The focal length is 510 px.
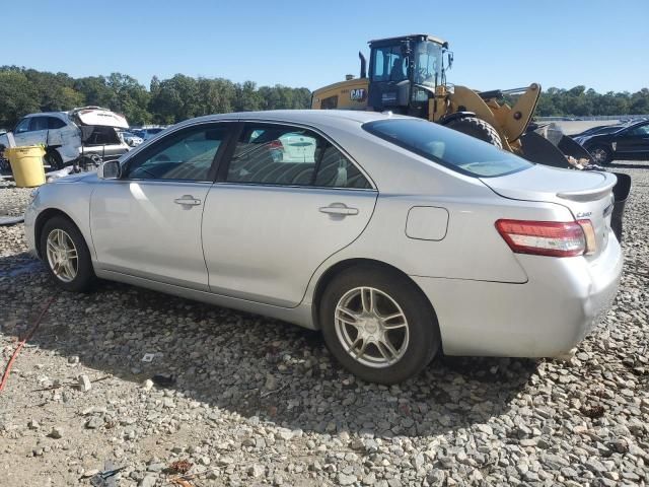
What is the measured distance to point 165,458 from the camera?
2449 mm

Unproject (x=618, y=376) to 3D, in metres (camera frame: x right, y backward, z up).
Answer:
(1.80, -3.13, -0.82)

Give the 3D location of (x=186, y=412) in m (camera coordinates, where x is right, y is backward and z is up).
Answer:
(-0.77, -2.83, -0.93)

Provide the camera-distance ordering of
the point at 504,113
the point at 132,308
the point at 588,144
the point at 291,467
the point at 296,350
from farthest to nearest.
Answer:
the point at 588,144, the point at 504,113, the point at 132,308, the point at 296,350, the point at 291,467

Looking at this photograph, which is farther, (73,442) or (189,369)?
(189,369)

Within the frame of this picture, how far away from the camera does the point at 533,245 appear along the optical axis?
2471 mm

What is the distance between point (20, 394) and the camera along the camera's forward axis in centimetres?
300

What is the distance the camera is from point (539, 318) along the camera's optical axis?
8.23 ft

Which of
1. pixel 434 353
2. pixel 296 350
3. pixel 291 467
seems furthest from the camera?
pixel 296 350

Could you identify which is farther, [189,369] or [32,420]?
[189,369]

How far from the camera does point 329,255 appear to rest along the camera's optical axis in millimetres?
2977

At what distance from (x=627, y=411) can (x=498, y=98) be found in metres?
9.17

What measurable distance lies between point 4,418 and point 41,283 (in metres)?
2.36

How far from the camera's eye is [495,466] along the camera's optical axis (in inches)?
93.0

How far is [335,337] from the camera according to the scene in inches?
122

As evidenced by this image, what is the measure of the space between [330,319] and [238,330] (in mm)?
1021

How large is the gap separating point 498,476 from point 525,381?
91 centimetres

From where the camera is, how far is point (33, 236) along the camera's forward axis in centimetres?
467

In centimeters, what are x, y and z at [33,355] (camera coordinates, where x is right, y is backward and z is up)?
(-197, -347, -76)

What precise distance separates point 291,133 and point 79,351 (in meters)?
2.09

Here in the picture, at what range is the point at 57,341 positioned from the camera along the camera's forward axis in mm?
3684

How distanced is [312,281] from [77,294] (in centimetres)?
256

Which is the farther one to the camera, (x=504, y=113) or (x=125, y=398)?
(x=504, y=113)
